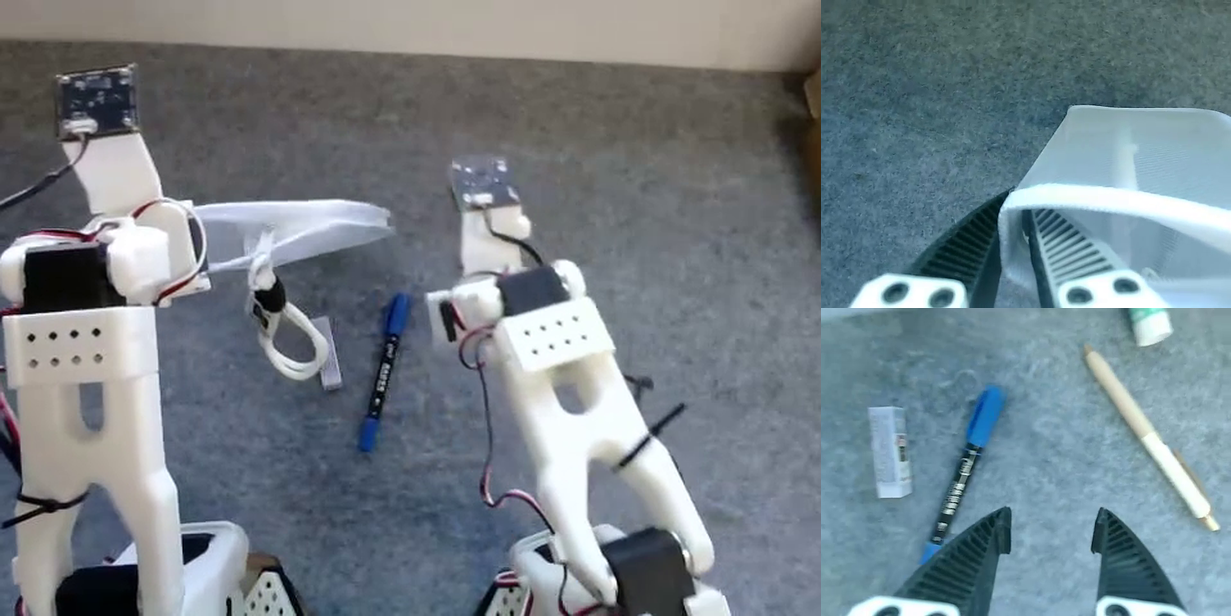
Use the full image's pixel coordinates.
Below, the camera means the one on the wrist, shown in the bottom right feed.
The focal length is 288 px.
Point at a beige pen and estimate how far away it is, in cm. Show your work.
Pixel: (1148, 446)
Edges: (1085, 346), (1218, 529)
Size in the image = √((1218 - 1085)² + (529 - 346)²) = 226 px
True size ≈ 14.8 cm
Depth = focal length · true size / size in the image = 288 · 14.8 / 226 = 18.9 cm
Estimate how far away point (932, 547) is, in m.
0.20
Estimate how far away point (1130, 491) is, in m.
0.20
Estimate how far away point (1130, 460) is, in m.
0.20
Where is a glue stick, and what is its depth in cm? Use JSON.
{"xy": [1149, 321], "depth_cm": 17.4}
